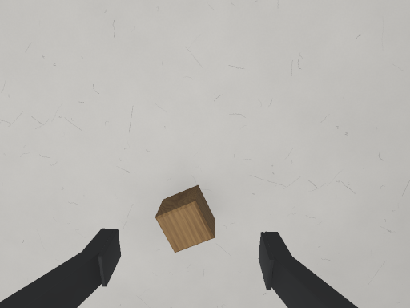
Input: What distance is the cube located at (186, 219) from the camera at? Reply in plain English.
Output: Measured from the camera, the cube located at (186, 219) is 158 millimeters away.
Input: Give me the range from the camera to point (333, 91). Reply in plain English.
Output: The estimated depth of point (333, 91) from the camera is 161 millimeters.
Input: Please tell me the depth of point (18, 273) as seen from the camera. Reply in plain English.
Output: In this image, the depth of point (18, 273) is roughly 207 millimeters.
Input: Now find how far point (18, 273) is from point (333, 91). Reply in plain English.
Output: Measured in 3D, the distance from point (333, 91) to point (18, 273) is 272 millimeters.
